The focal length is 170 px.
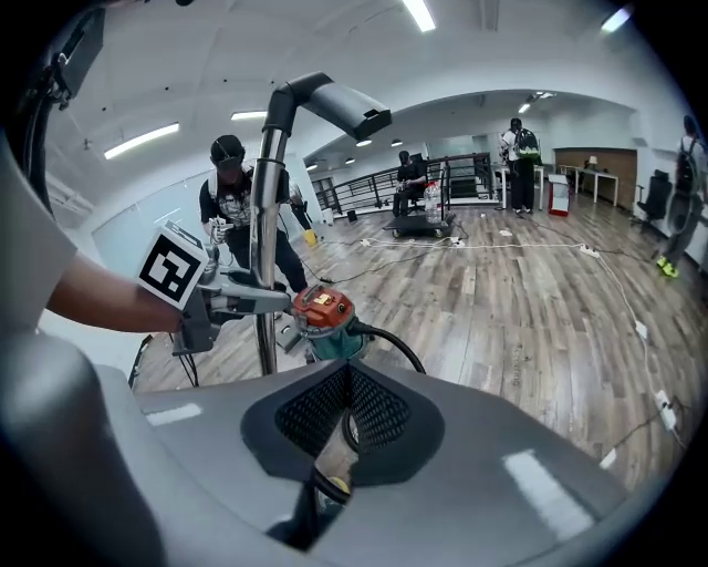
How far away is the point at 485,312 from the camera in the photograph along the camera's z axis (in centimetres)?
89.3

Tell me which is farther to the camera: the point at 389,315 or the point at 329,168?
the point at 329,168

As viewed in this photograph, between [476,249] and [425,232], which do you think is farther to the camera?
[425,232]

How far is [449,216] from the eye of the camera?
6.694 ft

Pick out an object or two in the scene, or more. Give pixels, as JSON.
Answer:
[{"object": "shiny metal wand", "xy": [262, 222]}]

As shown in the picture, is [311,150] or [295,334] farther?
[311,150]

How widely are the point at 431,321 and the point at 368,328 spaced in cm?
49.6

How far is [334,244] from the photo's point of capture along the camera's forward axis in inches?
121.04

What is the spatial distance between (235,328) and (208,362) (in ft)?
1.501

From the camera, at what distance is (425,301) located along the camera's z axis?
1.168 m

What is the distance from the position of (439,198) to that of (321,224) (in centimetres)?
417.3

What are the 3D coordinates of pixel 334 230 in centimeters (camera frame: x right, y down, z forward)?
(-41.2, -116.1, 403.5)

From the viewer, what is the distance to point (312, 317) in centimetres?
72.9

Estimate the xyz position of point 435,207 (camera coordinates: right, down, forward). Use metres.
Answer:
(1.062, -0.888, 1.896)

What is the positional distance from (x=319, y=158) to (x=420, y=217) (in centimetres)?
540.8

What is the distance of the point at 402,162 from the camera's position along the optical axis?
8.645 ft

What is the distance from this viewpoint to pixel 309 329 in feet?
2.415

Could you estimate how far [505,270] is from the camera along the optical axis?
3.692 ft
